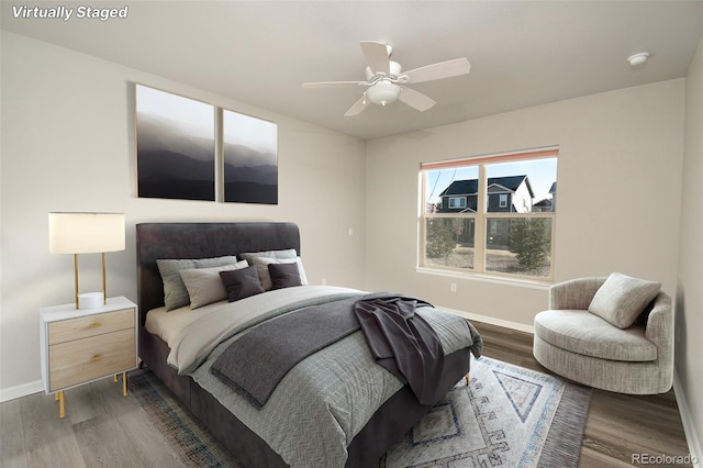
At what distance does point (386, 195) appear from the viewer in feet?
17.0

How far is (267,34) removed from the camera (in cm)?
230

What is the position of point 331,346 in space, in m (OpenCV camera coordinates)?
(-0.11, 0.63, 1.80)

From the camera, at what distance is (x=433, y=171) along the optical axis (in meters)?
4.79

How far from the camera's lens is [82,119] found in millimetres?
2611

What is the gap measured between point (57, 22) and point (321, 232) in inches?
128

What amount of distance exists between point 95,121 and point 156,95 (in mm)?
567

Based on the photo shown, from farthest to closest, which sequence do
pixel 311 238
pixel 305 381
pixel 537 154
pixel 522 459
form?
pixel 311 238 → pixel 537 154 → pixel 522 459 → pixel 305 381

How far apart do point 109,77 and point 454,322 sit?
3475 millimetres

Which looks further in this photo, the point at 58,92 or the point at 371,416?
the point at 58,92

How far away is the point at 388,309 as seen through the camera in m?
2.32

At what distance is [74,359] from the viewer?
221cm

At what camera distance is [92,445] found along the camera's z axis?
1906 mm

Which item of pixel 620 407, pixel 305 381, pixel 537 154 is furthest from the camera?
pixel 537 154

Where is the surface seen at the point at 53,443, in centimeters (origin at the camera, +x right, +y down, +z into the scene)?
(-179, 125, 192)

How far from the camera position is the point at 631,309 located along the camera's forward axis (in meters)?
2.58

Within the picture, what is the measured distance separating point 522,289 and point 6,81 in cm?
513

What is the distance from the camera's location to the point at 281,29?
223 cm

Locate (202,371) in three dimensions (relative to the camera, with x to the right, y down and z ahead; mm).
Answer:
(-889, 824, 1916)

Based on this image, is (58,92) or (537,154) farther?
(537,154)

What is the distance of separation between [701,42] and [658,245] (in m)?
1.75

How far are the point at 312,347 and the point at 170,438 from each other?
44.2 inches

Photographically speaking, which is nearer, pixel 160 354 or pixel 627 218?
pixel 160 354
